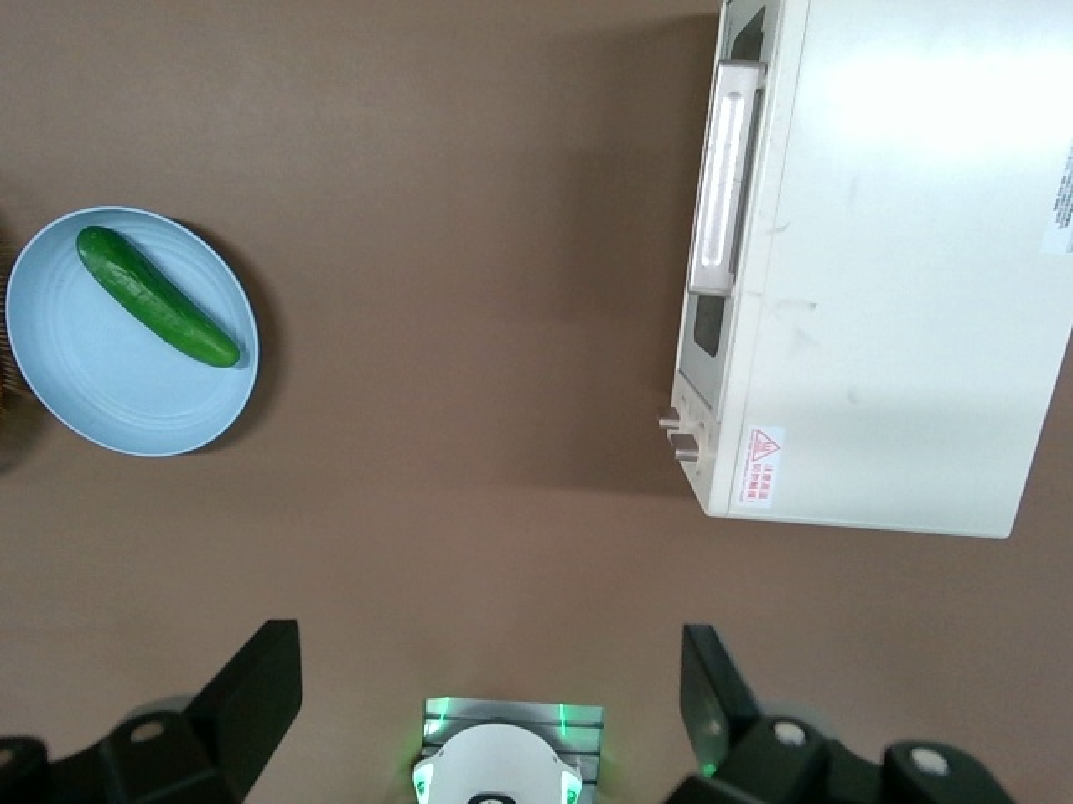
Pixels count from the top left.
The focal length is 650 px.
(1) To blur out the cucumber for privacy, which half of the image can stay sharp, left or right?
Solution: Right.
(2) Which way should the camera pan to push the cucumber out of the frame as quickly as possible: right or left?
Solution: Right.
